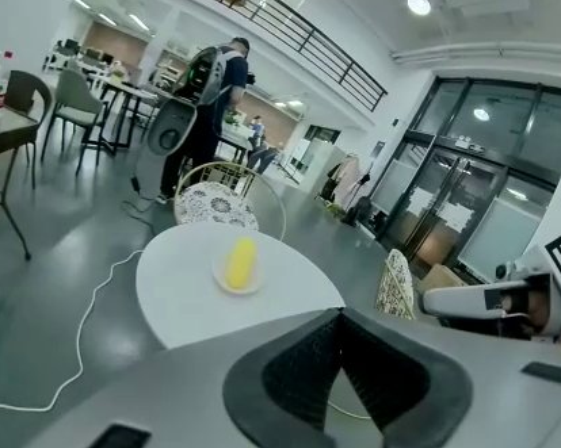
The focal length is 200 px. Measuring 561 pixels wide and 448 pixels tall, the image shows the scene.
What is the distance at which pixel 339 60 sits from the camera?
4.115 meters

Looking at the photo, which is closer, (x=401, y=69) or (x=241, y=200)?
(x=241, y=200)

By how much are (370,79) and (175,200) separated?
598.5cm

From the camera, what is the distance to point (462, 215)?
9.145 ft

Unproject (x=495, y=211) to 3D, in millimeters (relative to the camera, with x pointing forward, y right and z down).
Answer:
(2277, 3598, -152)

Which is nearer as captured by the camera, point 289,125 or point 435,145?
point 435,145

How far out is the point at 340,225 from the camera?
4.452 meters

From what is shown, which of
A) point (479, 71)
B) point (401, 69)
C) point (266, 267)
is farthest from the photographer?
point (401, 69)

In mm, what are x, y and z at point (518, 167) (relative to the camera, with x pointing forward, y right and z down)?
(1912, 3948, -942)

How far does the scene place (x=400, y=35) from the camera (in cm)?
331.9

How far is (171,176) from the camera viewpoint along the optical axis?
1978 millimetres

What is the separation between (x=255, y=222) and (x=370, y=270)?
241.5 centimetres

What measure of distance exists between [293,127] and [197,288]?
6437 millimetres

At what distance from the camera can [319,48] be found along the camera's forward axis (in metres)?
3.877

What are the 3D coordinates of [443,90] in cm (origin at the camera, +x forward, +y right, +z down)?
(342.3, 389.5, -341.9)

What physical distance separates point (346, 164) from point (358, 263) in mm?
2859

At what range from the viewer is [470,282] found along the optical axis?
242.5 cm

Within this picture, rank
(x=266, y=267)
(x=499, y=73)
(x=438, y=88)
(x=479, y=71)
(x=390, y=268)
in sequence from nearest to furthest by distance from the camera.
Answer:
1. (x=266, y=267)
2. (x=390, y=268)
3. (x=499, y=73)
4. (x=479, y=71)
5. (x=438, y=88)

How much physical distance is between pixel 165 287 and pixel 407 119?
222.19 inches

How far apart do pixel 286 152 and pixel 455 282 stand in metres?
5.682

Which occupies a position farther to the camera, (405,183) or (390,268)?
(405,183)

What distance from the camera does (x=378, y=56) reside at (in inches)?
161.95

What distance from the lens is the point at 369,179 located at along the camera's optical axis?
4.533m
